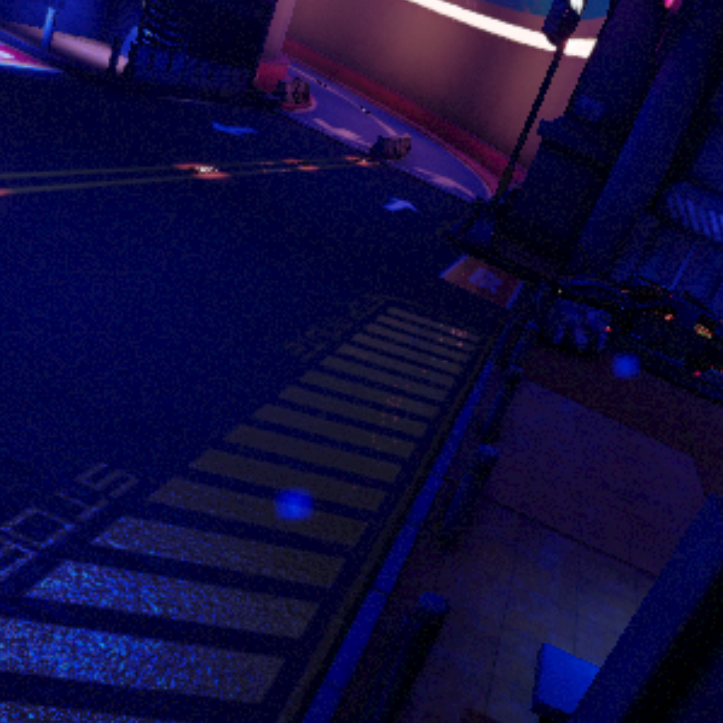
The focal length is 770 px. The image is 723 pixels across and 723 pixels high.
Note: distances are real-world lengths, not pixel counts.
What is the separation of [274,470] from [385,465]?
1.48m

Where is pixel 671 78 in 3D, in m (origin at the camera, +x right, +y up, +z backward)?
(9.81, 8.84, -23.86)

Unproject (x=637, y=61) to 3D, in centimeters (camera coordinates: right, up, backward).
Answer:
(934, 997, -2566)

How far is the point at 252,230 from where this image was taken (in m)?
16.0

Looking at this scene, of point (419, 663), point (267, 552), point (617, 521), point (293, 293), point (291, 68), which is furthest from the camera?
point (291, 68)

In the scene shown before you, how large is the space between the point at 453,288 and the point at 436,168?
896 inches

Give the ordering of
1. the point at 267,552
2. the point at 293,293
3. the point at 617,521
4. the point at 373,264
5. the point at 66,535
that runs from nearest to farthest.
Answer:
the point at 66,535 → the point at 267,552 → the point at 617,521 → the point at 293,293 → the point at 373,264

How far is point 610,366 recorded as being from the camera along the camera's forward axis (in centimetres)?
1625

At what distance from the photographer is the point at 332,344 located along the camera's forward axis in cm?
1193

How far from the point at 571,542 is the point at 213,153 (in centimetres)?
1597

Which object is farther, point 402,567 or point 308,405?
point 308,405

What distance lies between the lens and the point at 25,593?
557 cm

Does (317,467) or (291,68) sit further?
(291,68)

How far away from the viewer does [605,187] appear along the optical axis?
24.5 metres

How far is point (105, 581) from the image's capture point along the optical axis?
590 centimetres

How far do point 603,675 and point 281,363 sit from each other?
728 centimetres

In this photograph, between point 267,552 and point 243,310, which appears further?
point 243,310

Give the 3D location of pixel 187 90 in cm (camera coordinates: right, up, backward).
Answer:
(-549, 886, -2787)

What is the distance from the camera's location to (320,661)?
5.80m

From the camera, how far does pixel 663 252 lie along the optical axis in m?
24.3

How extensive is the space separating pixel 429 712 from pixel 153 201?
12.0 meters

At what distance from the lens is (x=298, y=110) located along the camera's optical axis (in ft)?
124

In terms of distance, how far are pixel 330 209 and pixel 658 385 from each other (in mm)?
9515
